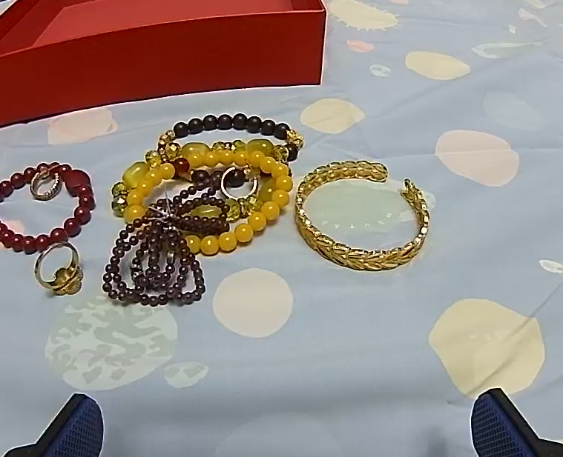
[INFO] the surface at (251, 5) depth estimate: 14.6 in
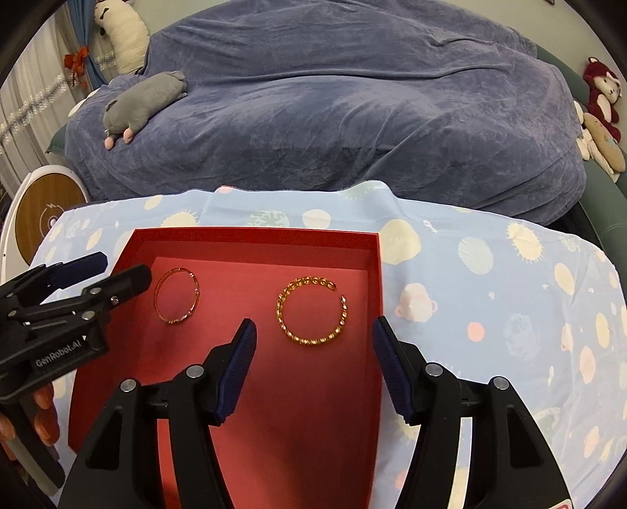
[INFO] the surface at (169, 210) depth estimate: 11.3 in
